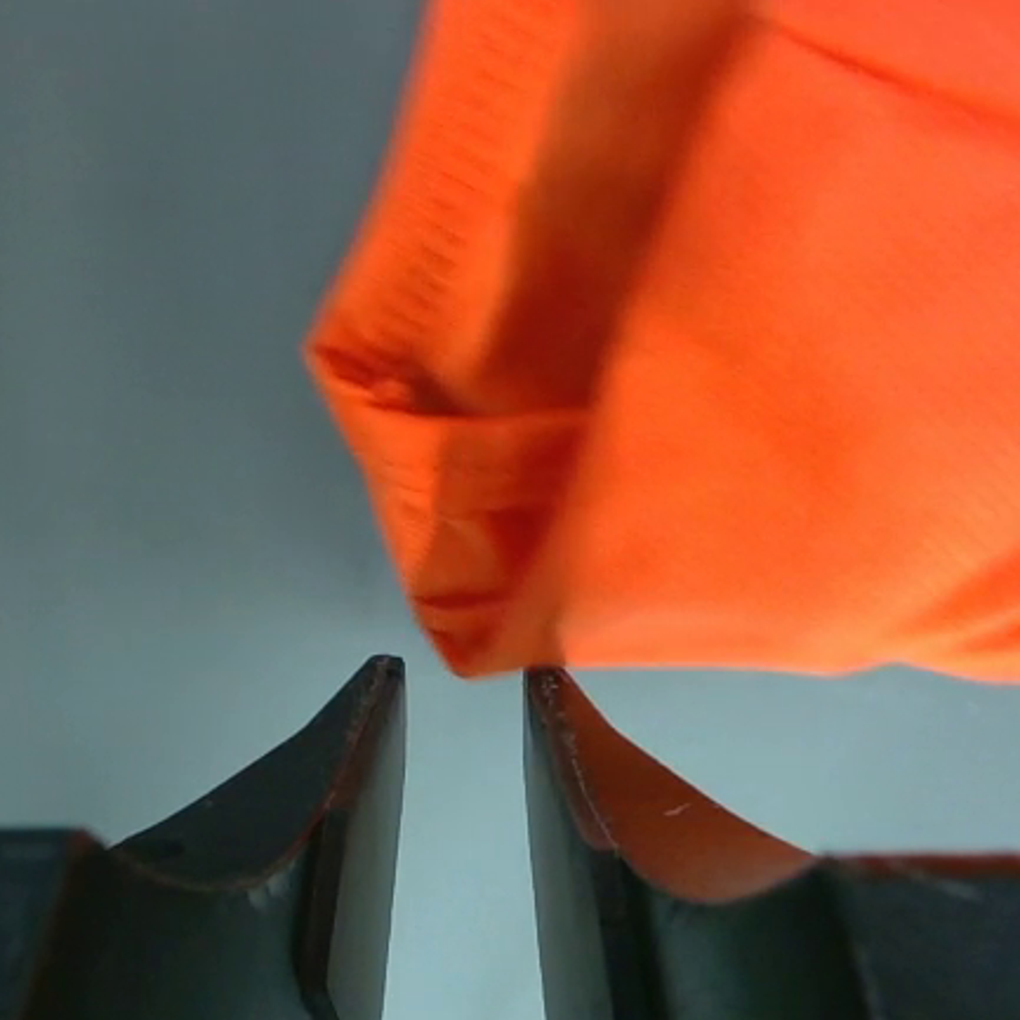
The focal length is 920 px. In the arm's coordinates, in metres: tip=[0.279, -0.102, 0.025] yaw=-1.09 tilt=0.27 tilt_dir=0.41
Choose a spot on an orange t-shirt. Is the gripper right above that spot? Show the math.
Orange t-shirt: at (754, 335)
Where the gripper would land: (460, 626)
Gap right in the image ≈ 0.033 m
Gap up in the image ≈ 0.063 m
Image right, in the arm's axes = (cos(yaw), sin(yaw)) = (cos(-1.09), sin(-1.09)) = (0.462, -0.887)
Image up, in the arm's axes = (-sin(yaw), cos(yaw)) = (0.887, 0.462)
Move = gap right × image right + gap up × image up = 0.033 × (0.462, -0.887) + 0.063 × (0.887, 0.462) = (0.071, 0.000) m
New position = tip + move = (0.279, -0.102) + (0.071, 0.000) = (0.350, -0.102) m
Distance to move = √(0.071² + 0.000²) = 0.071 m
Lined up (within 0.02 m)? 0.071 ≥ 0.02, so no
